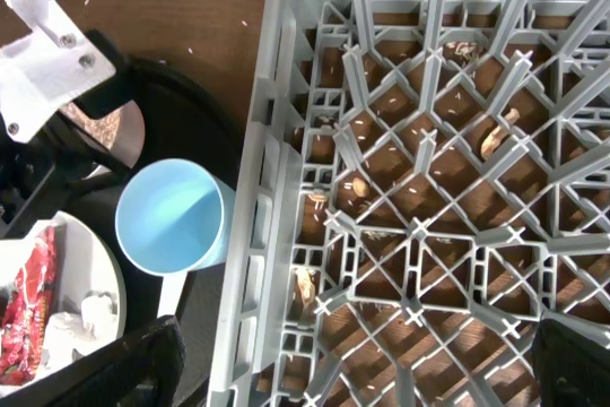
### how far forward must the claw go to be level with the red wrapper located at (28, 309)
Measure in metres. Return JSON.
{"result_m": 0.174}

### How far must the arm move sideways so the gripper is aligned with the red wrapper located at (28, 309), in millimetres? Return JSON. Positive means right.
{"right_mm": -282}

